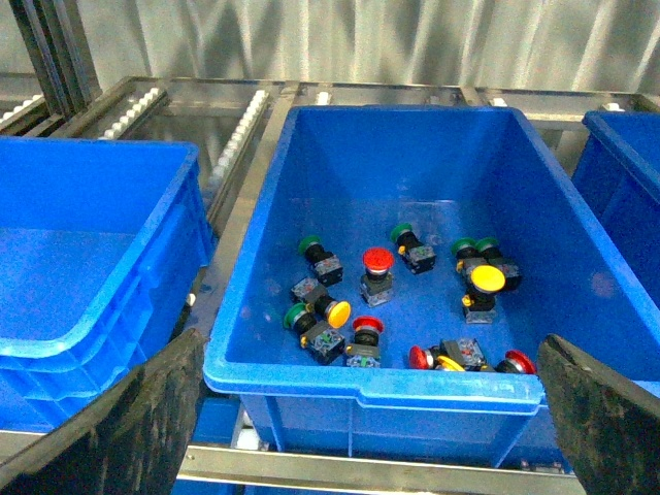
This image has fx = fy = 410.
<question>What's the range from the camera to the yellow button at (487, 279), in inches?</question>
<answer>~20.0 in</answer>
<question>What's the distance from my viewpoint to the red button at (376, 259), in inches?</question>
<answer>~20.4 in</answer>
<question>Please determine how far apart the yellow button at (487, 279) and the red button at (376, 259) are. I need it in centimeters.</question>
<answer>~13.8 cm</answer>
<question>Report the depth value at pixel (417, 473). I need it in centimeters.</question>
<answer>~37.1 cm</answer>
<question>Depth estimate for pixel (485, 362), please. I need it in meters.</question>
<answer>~0.452 m</answer>
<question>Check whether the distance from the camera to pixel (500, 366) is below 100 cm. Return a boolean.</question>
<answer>true</answer>
